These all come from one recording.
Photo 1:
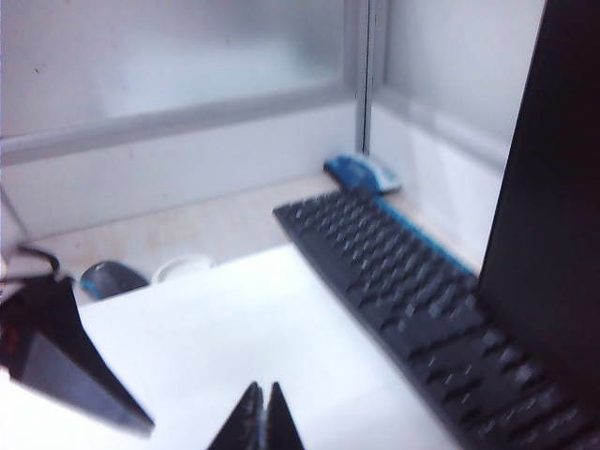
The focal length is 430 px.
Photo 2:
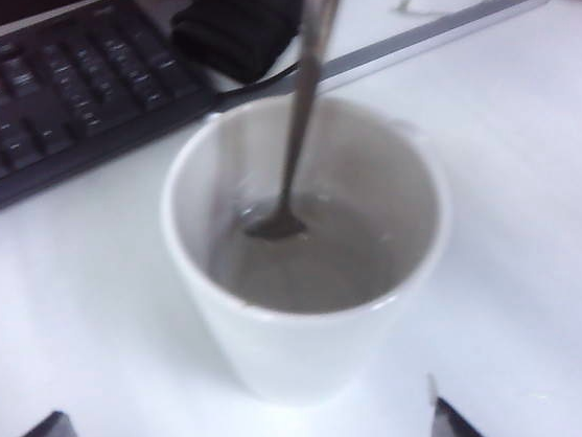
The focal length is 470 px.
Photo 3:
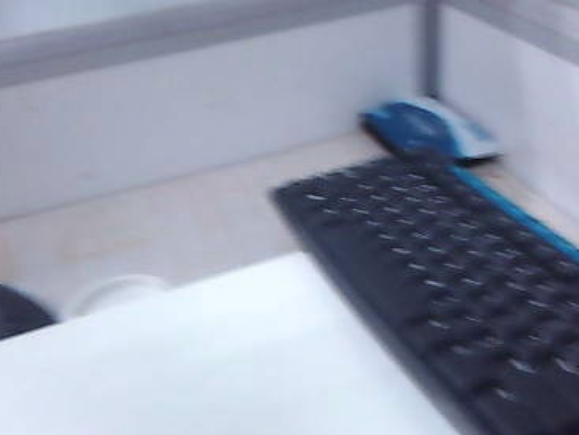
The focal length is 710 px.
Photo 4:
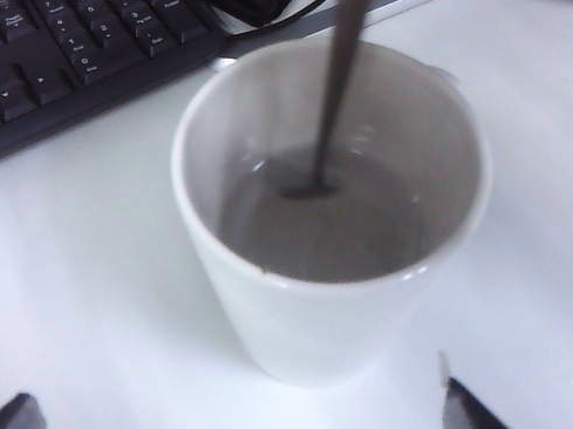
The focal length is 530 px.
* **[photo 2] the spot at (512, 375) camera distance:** 23cm
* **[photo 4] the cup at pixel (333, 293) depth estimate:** 12cm
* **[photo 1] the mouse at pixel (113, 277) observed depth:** 54cm
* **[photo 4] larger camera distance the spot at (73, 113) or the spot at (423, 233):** the spot at (73, 113)
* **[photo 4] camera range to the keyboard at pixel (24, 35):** 30cm
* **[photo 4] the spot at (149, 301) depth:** 25cm
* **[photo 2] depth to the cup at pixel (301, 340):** 13cm
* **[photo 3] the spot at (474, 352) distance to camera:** 37cm
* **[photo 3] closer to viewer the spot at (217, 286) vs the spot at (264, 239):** the spot at (217, 286)
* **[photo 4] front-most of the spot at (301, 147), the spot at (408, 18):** the spot at (301, 147)
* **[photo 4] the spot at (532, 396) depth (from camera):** 23cm
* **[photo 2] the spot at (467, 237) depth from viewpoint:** 28cm
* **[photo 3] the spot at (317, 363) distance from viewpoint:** 41cm
